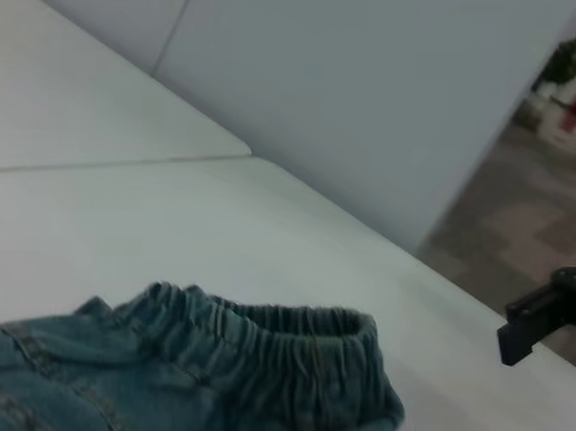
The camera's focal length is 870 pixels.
Along the viewing direction, how far away is pixel (378, 157), in inches? Number only.
Answer: 36.7
Does the camera see pixel (159, 89) at a greater distance than pixel (2, 73)?
Answer: yes
Can you measure pixel (378, 157) to pixel (267, 201), in inches? Number only.
Answer: 6.5
At what distance from the camera does pixel (425, 159) appear, in inches? Number only.
Answer: 35.8
Can you tell if pixel (225, 112) is closer to the camera than pixel (267, 201)?
Answer: no
Could you estimate how far pixel (46, 9) is from the camera, in inches? Number only.
Answer: 42.1
